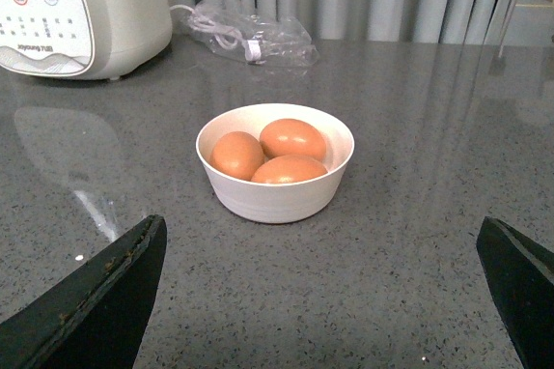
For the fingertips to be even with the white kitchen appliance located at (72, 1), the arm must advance 36 centimeters.
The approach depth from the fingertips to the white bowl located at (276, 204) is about 13 centimeters.
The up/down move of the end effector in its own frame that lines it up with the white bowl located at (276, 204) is 10 centimeters down.
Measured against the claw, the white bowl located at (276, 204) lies left.
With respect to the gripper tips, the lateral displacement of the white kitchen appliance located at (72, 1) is 24 centimeters left.
